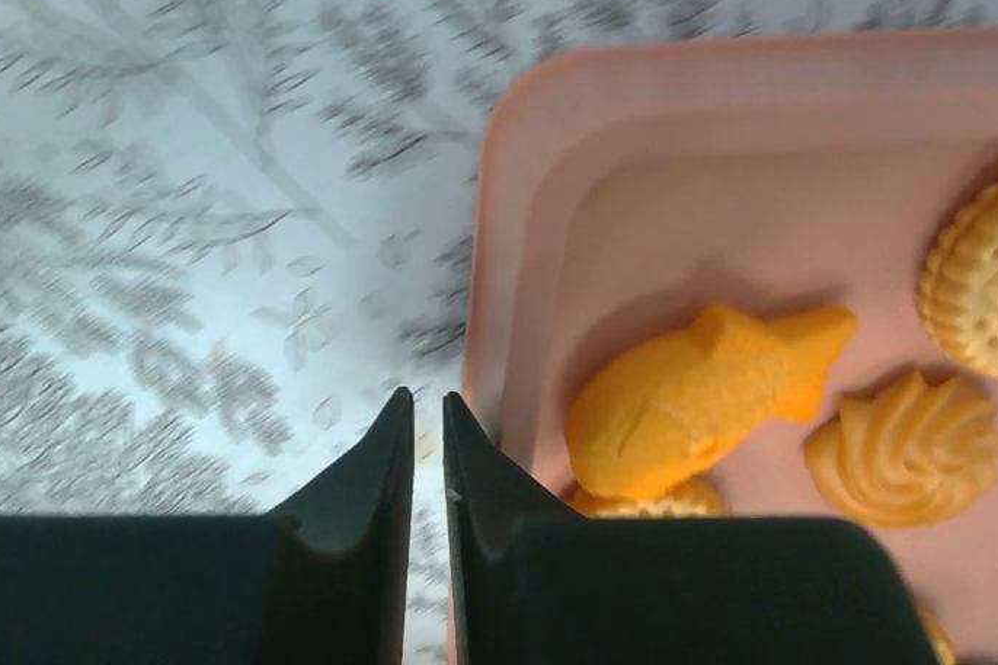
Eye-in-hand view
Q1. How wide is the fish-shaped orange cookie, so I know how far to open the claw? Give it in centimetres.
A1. Close to 3 centimeters.

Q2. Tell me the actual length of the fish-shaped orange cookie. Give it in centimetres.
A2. Probably 7 centimeters.

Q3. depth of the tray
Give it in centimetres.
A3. Somewhere near 13 centimeters.

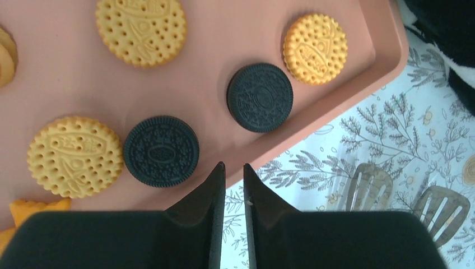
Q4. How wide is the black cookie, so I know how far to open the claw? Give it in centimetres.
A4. Close to 5 centimeters.

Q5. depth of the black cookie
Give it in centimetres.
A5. Somewhere near 16 centimeters.

